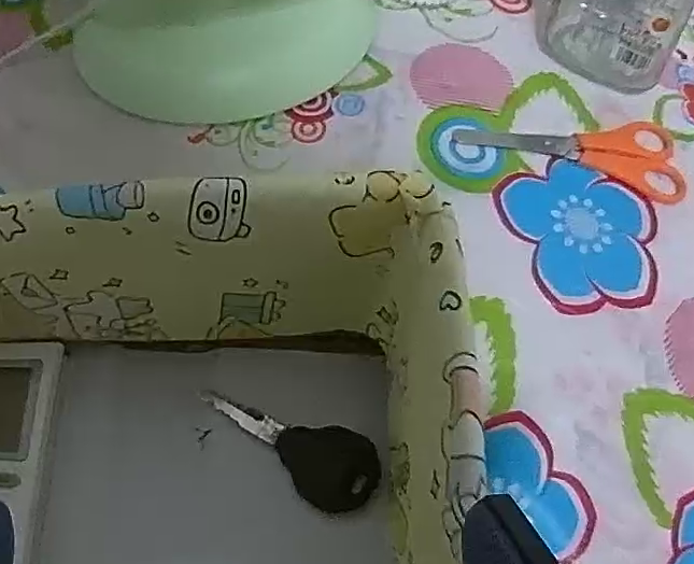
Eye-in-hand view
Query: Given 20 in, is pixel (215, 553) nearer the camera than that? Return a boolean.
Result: True
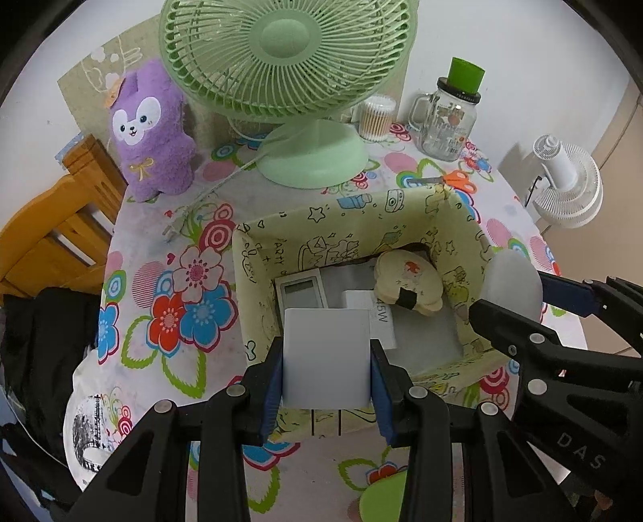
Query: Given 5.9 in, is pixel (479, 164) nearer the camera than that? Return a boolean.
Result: False
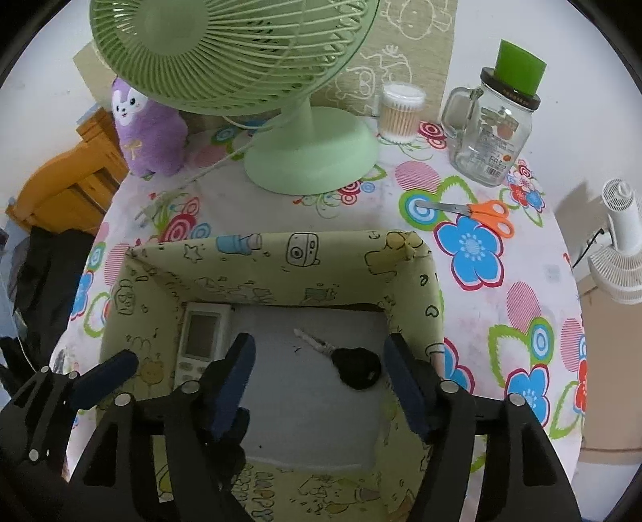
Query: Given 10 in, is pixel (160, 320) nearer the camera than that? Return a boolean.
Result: True
